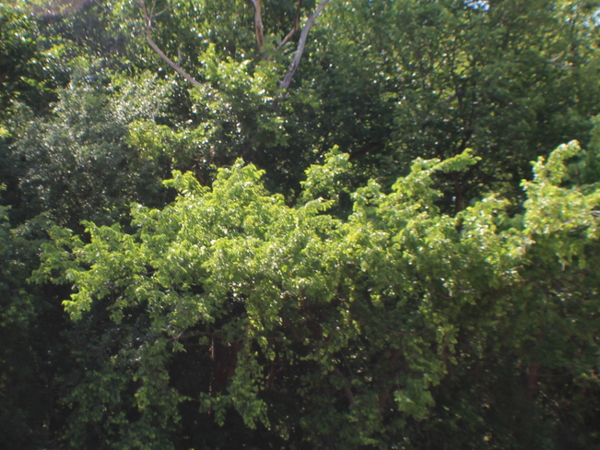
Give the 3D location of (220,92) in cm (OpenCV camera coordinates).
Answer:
(-153, -251, 1645)

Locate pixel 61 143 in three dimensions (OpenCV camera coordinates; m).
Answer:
(-4.12, -1.41, 14.65)

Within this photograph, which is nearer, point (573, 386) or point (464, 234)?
point (464, 234)

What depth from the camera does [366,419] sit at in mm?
11933

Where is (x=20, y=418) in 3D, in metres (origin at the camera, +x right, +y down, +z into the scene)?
(-4.19, 2.90, 12.67)

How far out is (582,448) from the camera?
593 inches

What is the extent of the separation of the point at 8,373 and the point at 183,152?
505cm

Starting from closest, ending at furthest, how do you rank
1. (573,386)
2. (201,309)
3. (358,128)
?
(201,309), (573,386), (358,128)

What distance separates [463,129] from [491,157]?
2.47 feet

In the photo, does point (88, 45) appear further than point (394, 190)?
Yes

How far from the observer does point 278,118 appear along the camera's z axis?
1641cm

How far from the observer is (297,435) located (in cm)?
1295

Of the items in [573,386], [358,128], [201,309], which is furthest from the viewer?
[358,128]

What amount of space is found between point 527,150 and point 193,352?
7372 mm

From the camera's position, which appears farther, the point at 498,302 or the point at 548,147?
the point at 548,147

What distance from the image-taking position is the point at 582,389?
14.8 meters

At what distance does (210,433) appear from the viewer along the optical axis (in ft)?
43.4

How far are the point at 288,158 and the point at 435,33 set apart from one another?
3688 millimetres

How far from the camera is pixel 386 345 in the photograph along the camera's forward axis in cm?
1224

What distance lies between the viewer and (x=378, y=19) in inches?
705

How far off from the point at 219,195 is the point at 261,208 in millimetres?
642

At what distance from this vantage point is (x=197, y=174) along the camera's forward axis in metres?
16.3

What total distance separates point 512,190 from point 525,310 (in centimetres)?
463
